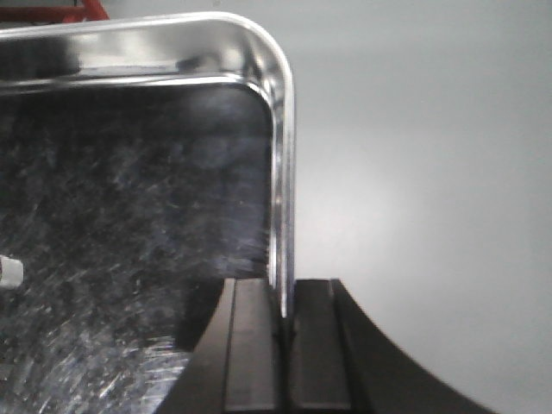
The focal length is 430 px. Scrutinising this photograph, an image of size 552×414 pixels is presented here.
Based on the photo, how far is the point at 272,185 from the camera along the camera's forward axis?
0.521 ft

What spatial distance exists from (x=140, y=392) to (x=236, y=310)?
7.0cm

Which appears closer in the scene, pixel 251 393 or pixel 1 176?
pixel 251 393

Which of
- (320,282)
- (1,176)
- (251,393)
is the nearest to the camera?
(251,393)

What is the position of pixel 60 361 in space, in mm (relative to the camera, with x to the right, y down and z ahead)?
(-72, 57, 144)

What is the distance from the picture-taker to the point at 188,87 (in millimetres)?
163

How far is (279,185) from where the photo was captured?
0.503ft

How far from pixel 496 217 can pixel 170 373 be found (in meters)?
1.059

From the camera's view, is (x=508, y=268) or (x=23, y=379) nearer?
(x=23, y=379)

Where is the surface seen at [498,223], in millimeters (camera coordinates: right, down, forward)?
(536, 76, 1034)

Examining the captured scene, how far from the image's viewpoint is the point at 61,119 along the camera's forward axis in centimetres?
16.0

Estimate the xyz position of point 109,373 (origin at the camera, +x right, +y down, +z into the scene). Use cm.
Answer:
(-5.5, 6.0, 14.1)

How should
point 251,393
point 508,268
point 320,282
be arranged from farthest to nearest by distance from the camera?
point 508,268, point 320,282, point 251,393

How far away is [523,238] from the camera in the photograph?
108.4 cm

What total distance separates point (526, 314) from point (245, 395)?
45.09 inches

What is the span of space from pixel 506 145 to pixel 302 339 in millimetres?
1257

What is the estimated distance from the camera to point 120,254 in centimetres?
14.7

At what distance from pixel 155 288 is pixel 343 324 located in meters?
0.076

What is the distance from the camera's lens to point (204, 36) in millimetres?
157

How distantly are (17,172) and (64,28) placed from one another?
0.058 m

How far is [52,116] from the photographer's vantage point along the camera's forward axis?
160mm

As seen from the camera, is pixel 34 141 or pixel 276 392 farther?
pixel 34 141

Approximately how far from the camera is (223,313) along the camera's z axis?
10.4 centimetres
